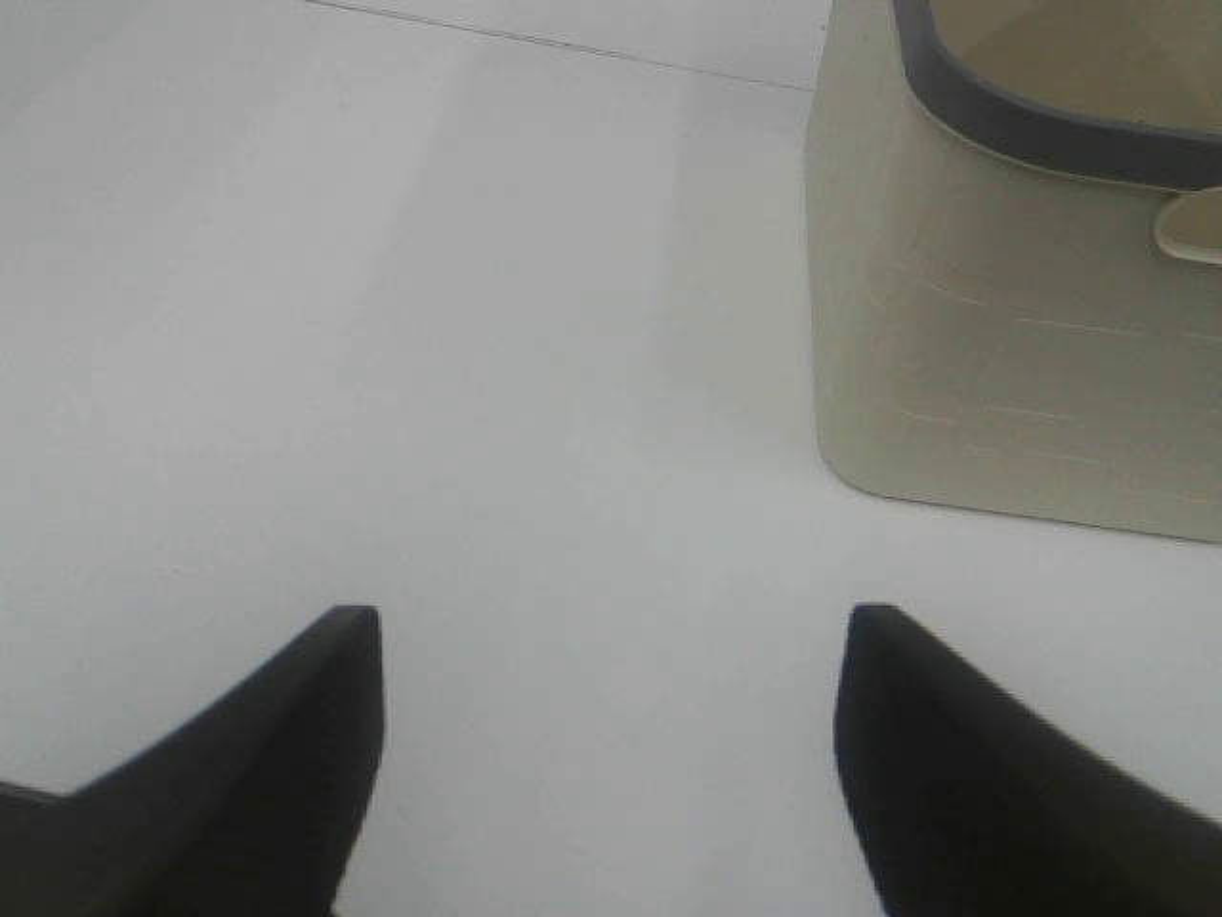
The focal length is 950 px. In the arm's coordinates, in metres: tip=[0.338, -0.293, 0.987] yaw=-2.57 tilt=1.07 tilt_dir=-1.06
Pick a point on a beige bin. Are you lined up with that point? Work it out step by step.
Beige bin: at (1012, 325)
Where the gripper would land if lowered straight down: below the picture
Offset right in the picture ≈ 0.167 m
Offset up in the picture ≈ 0.201 m
Picture right, in the arm's axes = (cos(yaw), sin(yaw)) = (cos(-2.57), sin(-2.57)) = (-0.841, -0.541)
Picture up, in the arm's axes = (-sin(yaw), cos(yaw)) = (0.541, -0.841)
Move = offset right · picture right + offset up · picture up = 0.167 · (-0.841, -0.541) + 0.201 · (0.541, -0.841) = (-0.032, -0.259) m
New position = tip + move = (0.338, -0.293) + (-0.032, -0.259) = (0.306, -0.552) m
Distance to move = √((-0.032)² + (-0.259)²) = 0.261 m
Lined up (within 0.02 m)? 0.261 ≥ 0.02, so no
